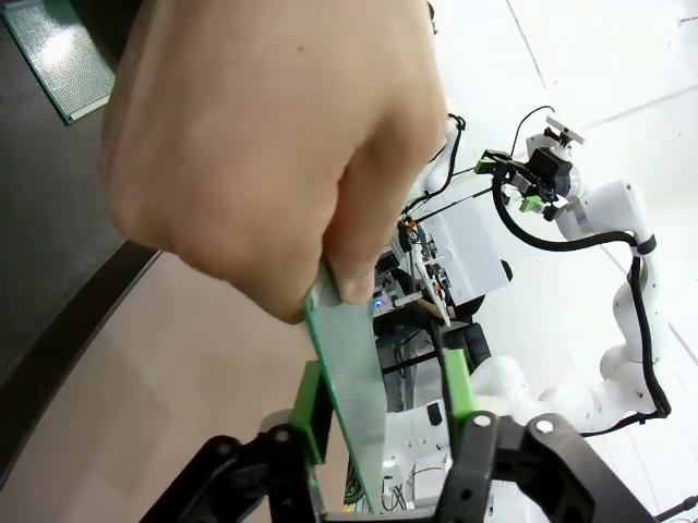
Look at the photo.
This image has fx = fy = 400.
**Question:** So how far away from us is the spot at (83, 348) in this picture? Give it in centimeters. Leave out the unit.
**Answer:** 22.6

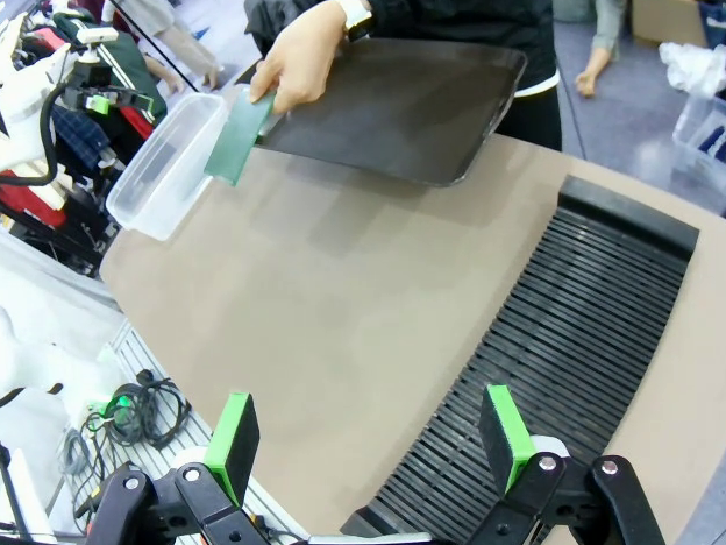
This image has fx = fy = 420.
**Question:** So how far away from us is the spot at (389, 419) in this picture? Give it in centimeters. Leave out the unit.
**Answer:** 47.2

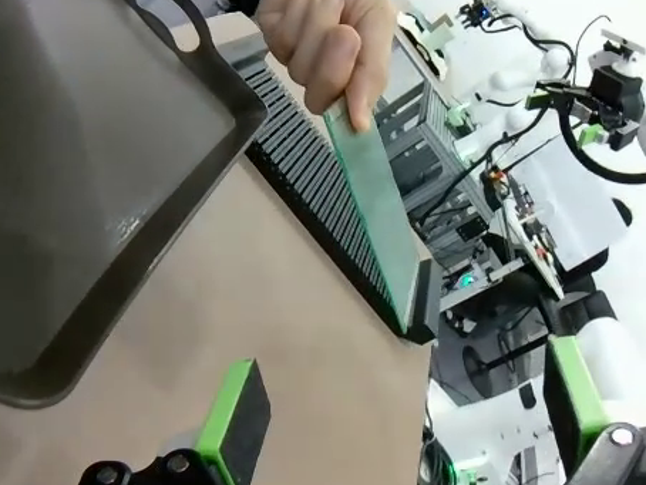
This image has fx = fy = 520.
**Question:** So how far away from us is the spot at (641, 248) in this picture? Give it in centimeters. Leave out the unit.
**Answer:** 355.0

